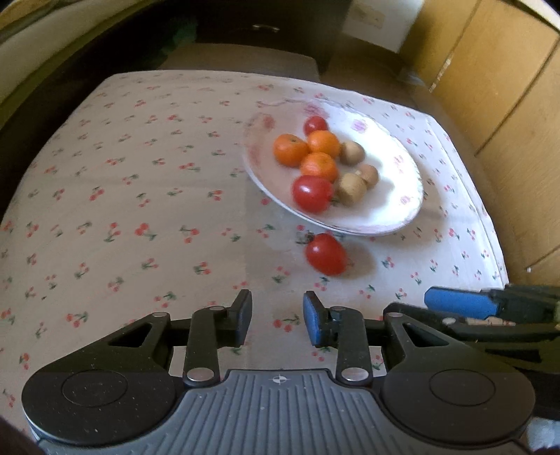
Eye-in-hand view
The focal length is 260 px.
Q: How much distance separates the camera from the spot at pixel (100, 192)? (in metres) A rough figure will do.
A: 0.20m
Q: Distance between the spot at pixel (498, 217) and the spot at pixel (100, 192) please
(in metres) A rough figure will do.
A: 0.92m
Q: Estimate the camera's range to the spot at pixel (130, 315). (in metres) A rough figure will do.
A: 0.16m
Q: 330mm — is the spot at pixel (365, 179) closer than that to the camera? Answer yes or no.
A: yes
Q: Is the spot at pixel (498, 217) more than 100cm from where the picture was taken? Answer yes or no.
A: no
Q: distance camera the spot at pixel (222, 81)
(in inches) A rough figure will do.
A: 12in
